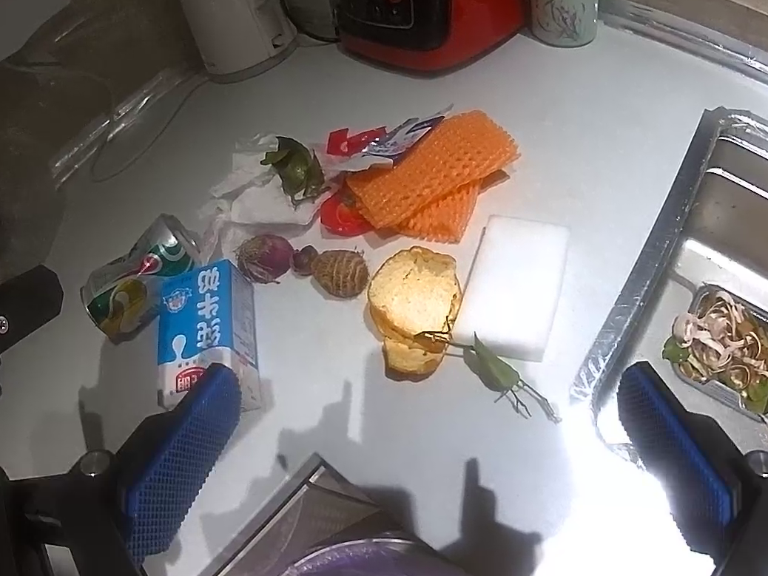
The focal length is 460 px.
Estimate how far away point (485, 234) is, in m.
0.327
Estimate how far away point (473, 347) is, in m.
0.285
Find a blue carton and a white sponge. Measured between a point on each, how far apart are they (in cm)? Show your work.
Blue carton: pixel (209, 314), depth ≈ 28.7 cm
White sponge: pixel (513, 288), depth ≈ 29.5 cm
Gap in the image plane ≈ 20.8 cm
Depth gap = 29.5 − 28.7 = 0.8 cm
Total distance = √(gap in the image plane² + depth gap²) = √(20.8² + 0.8²) = 20.8 cm
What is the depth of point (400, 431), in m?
0.266
